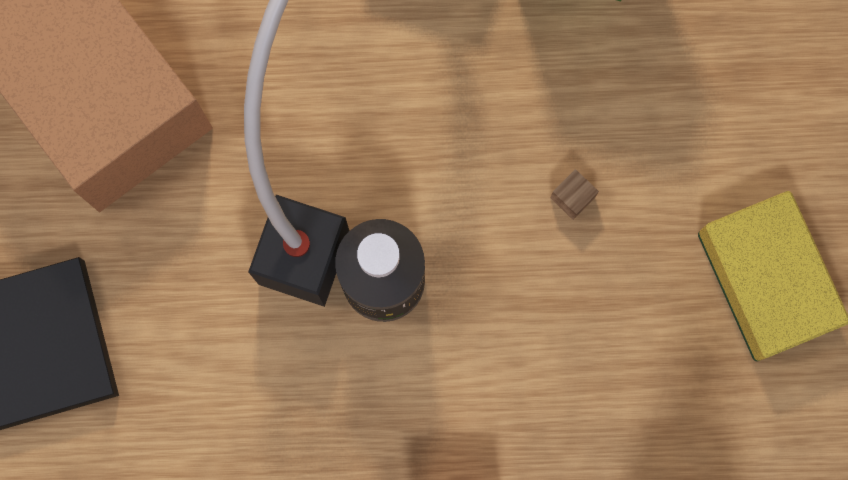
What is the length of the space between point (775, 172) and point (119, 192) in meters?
0.53

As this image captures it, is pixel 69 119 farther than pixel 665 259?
No

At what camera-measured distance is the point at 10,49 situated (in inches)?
44.39

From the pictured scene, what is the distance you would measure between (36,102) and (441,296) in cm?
34.9

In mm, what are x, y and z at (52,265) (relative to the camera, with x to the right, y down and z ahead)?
(-295, 20, 1170)

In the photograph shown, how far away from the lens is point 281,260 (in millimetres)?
1117

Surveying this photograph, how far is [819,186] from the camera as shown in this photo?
120.2 centimetres

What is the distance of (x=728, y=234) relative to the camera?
115.6 centimetres

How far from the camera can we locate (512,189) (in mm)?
1202

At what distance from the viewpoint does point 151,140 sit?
1.13 m

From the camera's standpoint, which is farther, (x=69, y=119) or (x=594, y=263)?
(x=594, y=263)

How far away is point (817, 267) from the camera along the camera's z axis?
115.1 cm

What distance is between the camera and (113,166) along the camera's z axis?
44.27 inches

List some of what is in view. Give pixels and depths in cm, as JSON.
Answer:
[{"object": "sponge", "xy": [772, 276], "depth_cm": 115.0}, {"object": "cube", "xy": [574, 194], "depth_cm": 117.5}]

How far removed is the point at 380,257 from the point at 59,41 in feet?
1.01

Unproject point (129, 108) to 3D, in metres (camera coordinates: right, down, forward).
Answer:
(-0.223, -0.100, 1.120)

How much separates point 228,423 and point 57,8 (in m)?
0.35
